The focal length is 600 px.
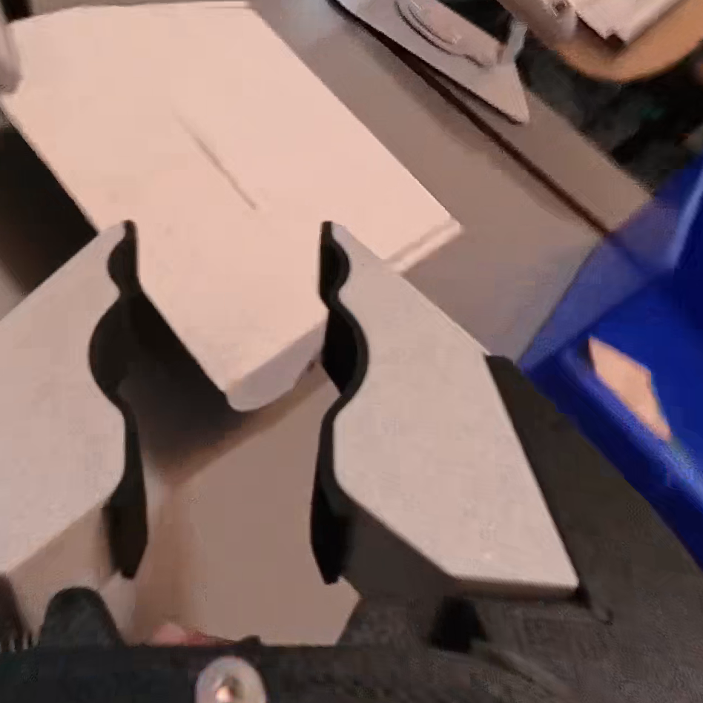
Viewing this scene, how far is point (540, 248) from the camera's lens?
44.7 centimetres

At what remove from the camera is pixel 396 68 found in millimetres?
477

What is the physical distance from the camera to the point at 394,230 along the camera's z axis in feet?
0.80

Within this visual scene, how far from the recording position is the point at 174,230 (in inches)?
7.11

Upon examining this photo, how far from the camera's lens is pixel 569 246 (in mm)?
476

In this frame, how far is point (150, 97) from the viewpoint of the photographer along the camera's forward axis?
0.20 m

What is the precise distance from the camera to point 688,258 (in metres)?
0.50
